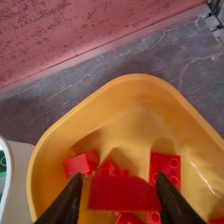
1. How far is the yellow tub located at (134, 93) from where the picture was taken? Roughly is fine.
About 145 millimeters
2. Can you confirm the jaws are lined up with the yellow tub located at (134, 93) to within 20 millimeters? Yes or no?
No
